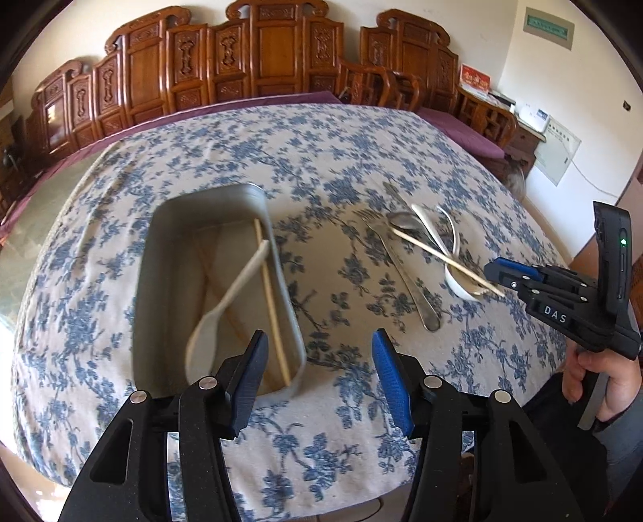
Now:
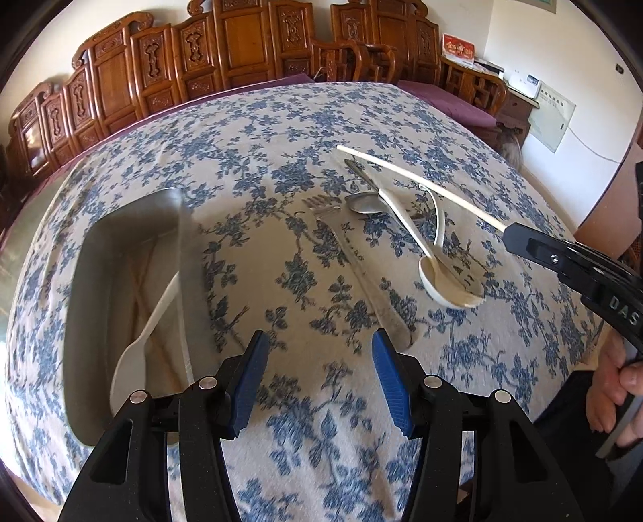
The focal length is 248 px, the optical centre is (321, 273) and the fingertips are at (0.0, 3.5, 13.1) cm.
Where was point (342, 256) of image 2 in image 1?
[387, 258]
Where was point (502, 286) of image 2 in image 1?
[503, 293]
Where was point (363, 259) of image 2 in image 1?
[403, 263]
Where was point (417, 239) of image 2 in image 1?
[443, 251]
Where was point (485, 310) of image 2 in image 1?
[490, 309]
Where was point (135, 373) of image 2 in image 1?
[208, 342]
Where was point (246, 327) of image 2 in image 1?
[315, 306]
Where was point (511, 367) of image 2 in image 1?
[510, 353]
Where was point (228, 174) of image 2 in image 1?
[283, 181]
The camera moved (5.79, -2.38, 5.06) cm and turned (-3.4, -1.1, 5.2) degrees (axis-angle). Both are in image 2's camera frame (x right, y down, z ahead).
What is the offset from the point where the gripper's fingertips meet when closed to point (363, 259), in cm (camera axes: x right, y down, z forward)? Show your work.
Match in image 1: (403, 263)
Lens distortion: too large to triangulate
Estimated depth ≈ 21.3 cm
Right of the camera = (x - centre x) · depth / focal length = (363 - 321) · 21.3 / 248 = 3.6 cm
Down from the camera = (y - centre y) · depth / focal length = (259 - 273) · 21.3 / 248 = -1.2 cm
From the fingertips = (right, down, depth) - fingertips = (3.6, -1.2, 21.3) - (0.0, 3.5, 13.1) = (3.6, -4.7, 8.2) cm
Between the fingers? no
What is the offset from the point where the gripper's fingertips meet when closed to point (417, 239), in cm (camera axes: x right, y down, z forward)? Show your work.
Match in image 1: (443, 251)
Lens distortion: too large to triangulate
Estimated depth ≈ 20.4 cm
Right of the camera ≈ 8.5 cm
Down from the camera ≈ -2.9 cm
From the fingertips = (right, down, depth) - fingertips = (8.5, -2.9, 20.4) - (0.0, 3.5, 13.1) = (8.5, -6.4, 7.3) cm
Between the fingers? no
